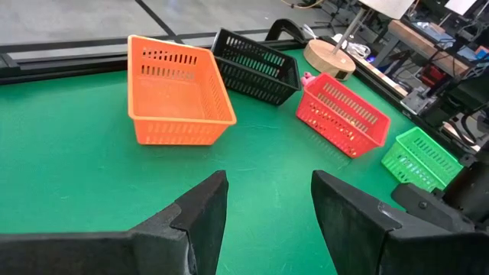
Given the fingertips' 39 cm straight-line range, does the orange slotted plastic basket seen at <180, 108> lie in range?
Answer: yes
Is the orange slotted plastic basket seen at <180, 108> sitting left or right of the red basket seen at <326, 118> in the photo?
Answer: left
